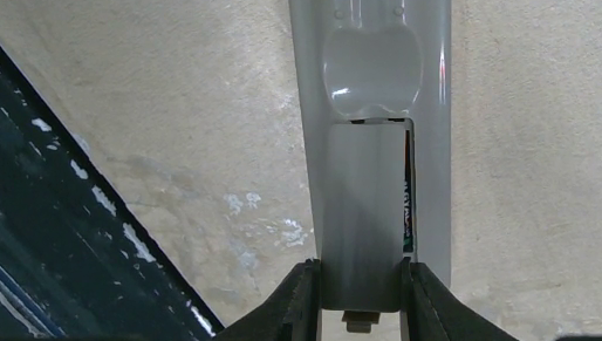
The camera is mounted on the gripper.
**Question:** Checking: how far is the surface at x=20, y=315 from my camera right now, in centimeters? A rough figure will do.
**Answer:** 23

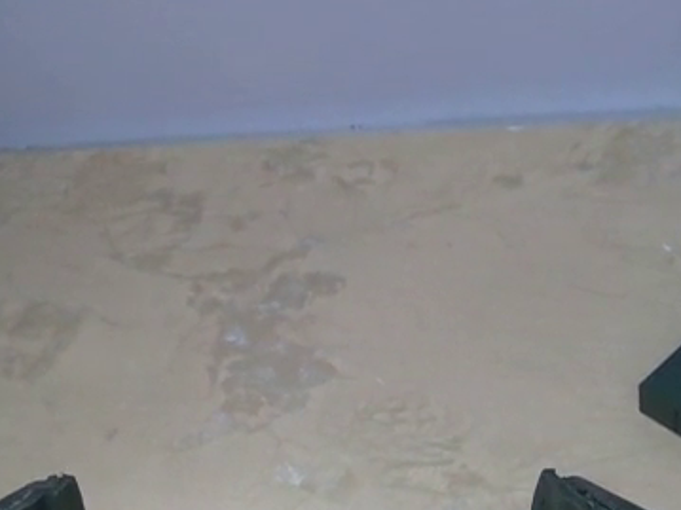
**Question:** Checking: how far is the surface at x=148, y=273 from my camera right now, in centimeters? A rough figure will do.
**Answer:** 67

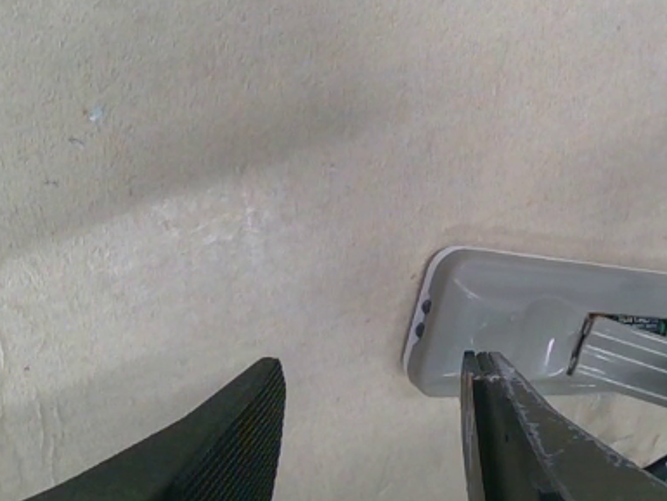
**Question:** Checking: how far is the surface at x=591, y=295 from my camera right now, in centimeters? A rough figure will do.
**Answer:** 25

